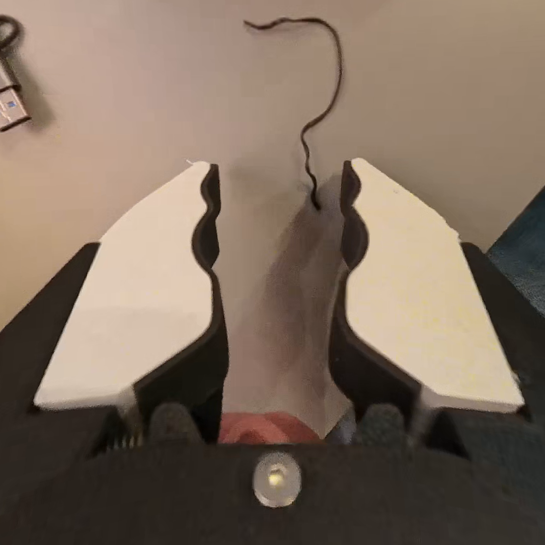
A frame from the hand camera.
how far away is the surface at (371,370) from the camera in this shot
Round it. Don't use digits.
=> Seven centimetres.
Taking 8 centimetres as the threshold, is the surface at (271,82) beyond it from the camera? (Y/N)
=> Y.
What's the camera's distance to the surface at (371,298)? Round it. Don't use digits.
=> Eight centimetres.
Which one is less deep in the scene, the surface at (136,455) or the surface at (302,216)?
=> The surface at (136,455).
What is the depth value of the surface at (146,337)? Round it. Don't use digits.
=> Seven centimetres.
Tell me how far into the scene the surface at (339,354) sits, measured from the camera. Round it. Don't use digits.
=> Eight centimetres.
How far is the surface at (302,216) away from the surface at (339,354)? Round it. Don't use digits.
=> Eight centimetres.
